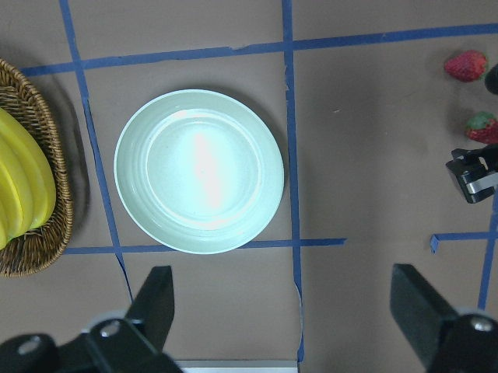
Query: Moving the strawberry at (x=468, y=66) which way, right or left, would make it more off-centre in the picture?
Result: right
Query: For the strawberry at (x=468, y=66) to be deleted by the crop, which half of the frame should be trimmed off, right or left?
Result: right
